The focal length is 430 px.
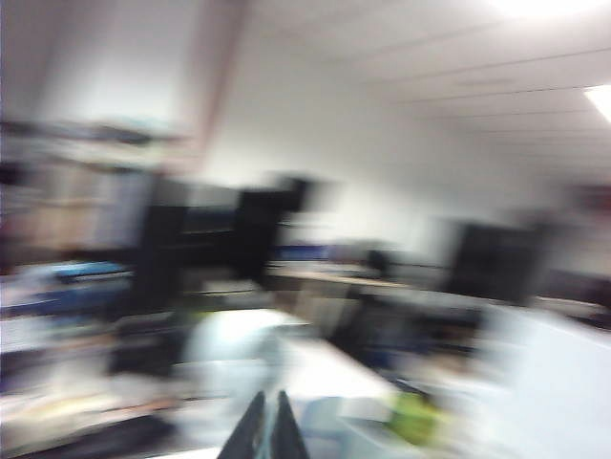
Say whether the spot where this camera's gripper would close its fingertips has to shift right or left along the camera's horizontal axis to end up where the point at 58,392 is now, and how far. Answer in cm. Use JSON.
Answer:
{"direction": "left", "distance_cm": 48.8}

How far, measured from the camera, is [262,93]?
4.37 metres

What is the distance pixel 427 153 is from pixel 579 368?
5.02m

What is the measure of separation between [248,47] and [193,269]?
11.459 ft

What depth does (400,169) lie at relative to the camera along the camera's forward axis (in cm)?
532.6

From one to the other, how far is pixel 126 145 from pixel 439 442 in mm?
3255

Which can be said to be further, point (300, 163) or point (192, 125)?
point (300, 163)

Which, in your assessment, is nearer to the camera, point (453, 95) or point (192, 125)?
point (192, 125)

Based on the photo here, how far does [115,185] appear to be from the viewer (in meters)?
3.11

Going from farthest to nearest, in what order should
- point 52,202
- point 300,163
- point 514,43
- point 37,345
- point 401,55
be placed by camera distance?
point 300,163 → point 401,55 → point 514,43 → point 52,202 → point 37,345

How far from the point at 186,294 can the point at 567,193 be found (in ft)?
22.06

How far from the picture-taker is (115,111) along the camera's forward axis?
3445 mm

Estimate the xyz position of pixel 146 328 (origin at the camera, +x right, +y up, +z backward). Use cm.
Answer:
(-47.8, -29.1, -126.7)

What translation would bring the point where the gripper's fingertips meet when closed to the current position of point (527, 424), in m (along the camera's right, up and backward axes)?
(0.418, -0.333, -0.728)

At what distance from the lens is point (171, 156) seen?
368.9 cm

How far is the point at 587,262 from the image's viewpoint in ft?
20.11

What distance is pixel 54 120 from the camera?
324.4 cm

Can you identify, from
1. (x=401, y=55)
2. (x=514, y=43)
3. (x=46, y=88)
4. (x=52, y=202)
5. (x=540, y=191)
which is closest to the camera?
(x=52, y=202)

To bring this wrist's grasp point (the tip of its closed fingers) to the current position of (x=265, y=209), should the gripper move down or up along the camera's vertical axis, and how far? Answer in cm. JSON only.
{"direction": "up", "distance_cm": 10.2}

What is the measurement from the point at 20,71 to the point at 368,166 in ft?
11.22

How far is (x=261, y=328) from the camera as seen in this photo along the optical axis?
3.138 ft

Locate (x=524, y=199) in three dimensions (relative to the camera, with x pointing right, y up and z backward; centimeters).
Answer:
(314.5, 42.4, -643.0)

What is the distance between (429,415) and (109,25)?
3.61 metres

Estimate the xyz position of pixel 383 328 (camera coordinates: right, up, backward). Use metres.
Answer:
(0.416, -0.578, -2.508)

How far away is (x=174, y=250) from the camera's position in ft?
3.78

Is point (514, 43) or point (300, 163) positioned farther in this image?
point (300, 163)

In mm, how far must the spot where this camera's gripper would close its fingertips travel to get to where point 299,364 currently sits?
998
